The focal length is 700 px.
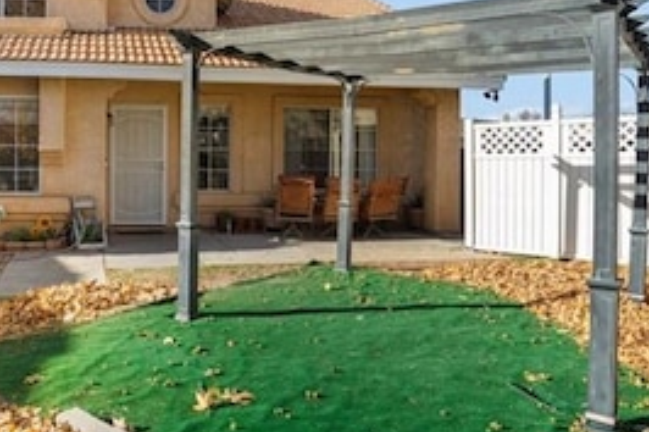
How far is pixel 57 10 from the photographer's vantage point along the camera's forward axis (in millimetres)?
12359

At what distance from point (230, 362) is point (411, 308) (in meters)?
2.73

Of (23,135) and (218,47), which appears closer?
(218,47)

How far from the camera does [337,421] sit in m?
4.62

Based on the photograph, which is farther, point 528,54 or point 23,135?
point 23,135

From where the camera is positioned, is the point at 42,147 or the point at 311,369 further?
the point at 42,147

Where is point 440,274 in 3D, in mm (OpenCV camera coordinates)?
(1412, 738, 9887)

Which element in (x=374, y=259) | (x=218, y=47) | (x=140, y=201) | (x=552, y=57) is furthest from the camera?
(x=140, y=201)

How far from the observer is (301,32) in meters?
5.90

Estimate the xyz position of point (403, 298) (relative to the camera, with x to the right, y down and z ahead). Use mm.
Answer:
(791, 897, 8264)

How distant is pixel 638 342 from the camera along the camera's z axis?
22.9 feet

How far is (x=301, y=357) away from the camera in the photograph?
5811 mm

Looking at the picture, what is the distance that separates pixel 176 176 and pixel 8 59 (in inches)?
158

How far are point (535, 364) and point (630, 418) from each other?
0.97m

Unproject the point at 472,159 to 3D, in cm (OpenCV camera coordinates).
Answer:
(229, -97, 1232)

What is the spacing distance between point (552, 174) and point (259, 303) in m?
5.67

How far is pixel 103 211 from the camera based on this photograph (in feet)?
39.7

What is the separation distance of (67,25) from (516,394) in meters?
10.4

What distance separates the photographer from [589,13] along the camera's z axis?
16.5 feet

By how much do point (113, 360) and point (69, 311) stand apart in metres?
1.88

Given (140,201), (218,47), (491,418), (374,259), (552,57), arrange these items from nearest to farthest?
(491,418) → (218,47) → (552,57) → (374,259) → (140,201)

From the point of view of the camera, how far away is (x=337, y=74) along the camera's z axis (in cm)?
944

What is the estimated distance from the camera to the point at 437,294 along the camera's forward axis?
862 cm
